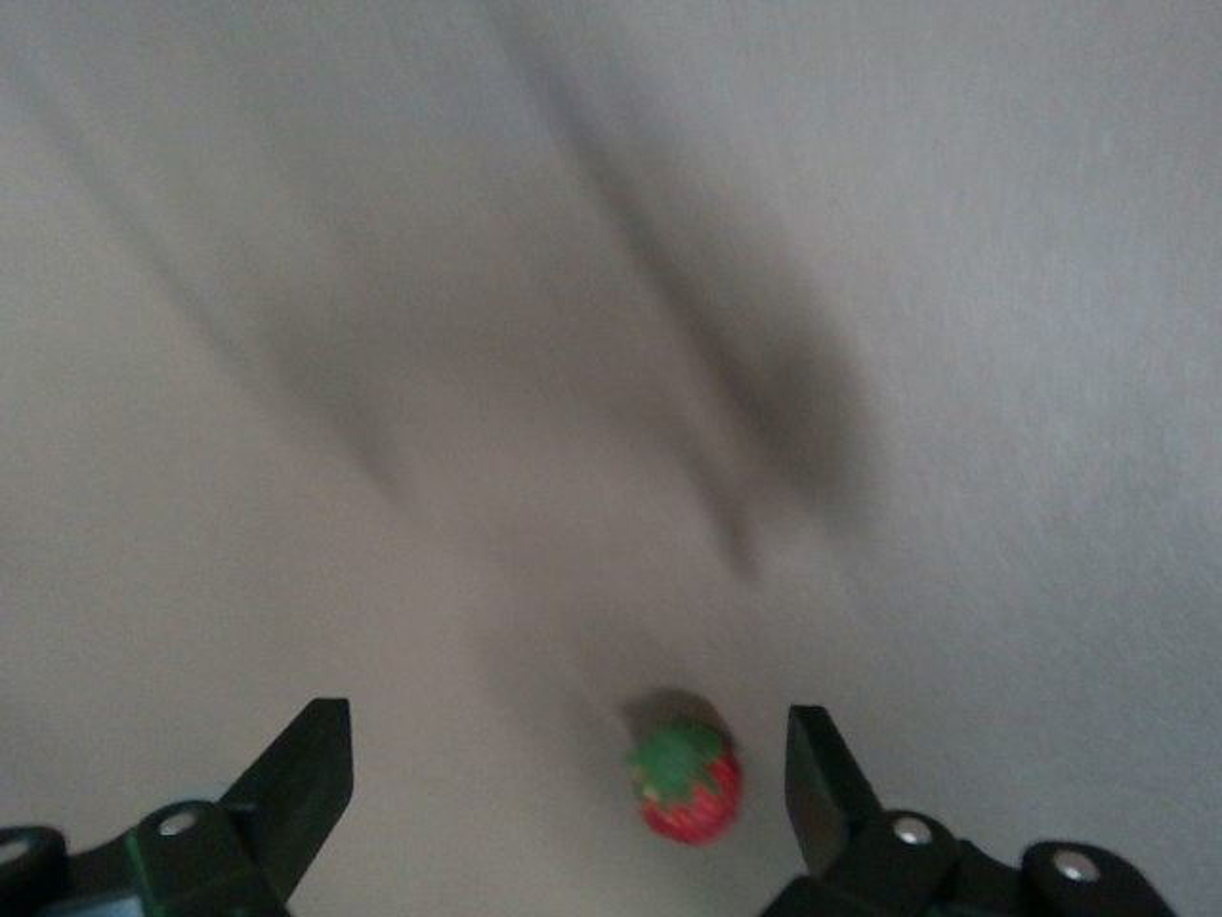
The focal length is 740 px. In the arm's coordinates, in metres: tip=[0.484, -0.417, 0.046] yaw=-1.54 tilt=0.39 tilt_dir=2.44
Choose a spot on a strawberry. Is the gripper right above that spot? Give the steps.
Strawberry: pixel (684, 765)
Going straight down, the gripper lands at: (626, 623)
Offset right in the image ≈ 0.019 m
Offset up in the image ≈ -0.035 m
Image right, in the arm's axes = (cos(yaw), sin(yaw)) = (cos(-1.54), sin(-1.54)) = (0.031, -1.000)
Image up, in the arm's axes = (-sin(yaw), cos(yaw)) = (1.000, 0.031)
Move = offset right × image right + offset up × image up = 0.019 × (0.031, -1.000) + (-0.035) × (1.000, 0.031) = (-0.034, -0.020) m
Goal = tip + move = (0.484, -0.417) + (-0.034, -0.020) = (0.450, -0.437) m
Distance to move = √((-0.034)² + (-0.020)²) = 0.039 m
Lined up (within 0.02 m)? 0.039 ≥ 0.02, so no
